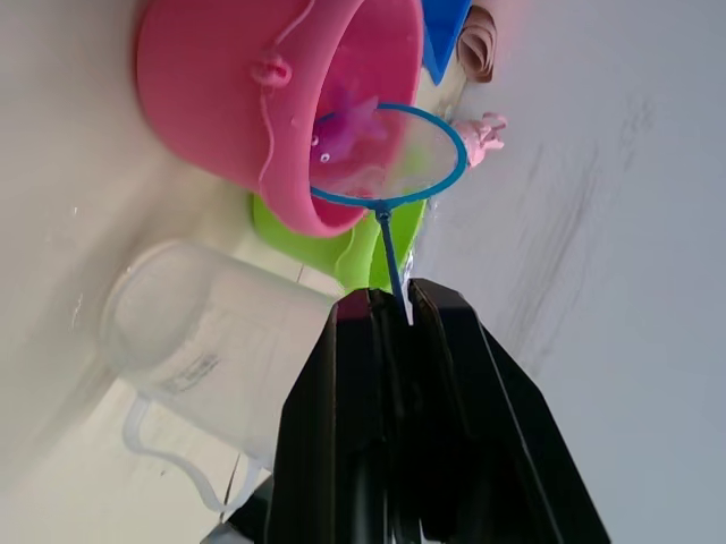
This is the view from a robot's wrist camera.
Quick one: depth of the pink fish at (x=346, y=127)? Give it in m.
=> 0.197 m
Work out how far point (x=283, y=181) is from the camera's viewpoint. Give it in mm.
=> 172 mm
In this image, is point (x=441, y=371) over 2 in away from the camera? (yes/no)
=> Yes
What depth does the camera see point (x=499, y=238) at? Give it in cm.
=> 75.5 cm
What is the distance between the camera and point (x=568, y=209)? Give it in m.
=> 0.712 m
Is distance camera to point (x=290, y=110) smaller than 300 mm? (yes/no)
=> Yes
